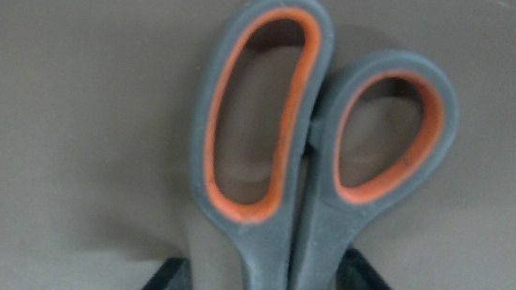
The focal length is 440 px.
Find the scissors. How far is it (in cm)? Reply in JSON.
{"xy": [291, 261], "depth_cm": 14.0}
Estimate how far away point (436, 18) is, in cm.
13.7
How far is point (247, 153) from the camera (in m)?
0.139
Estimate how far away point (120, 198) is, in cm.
13.8
